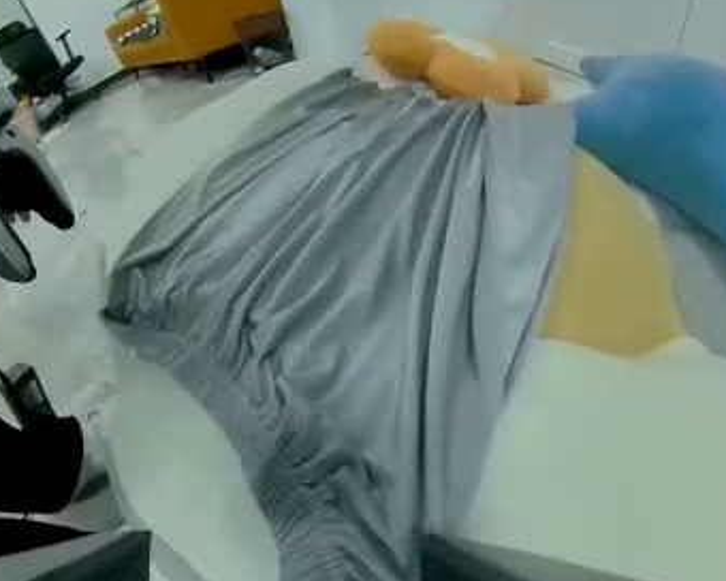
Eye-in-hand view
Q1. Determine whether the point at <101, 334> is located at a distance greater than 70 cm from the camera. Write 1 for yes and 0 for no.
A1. 0

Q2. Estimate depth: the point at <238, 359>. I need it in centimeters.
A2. Around 16.9 cm.

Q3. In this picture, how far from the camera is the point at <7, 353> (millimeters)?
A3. Somewhere near 453 mm.

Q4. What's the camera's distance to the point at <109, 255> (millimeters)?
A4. The point at <109, 255> sits about 286 mm away.

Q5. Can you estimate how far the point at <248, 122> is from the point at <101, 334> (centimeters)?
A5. About 44.5 cm apart.

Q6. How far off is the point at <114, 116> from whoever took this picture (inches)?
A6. The point at <114, 116> sits about 59.5 in away.

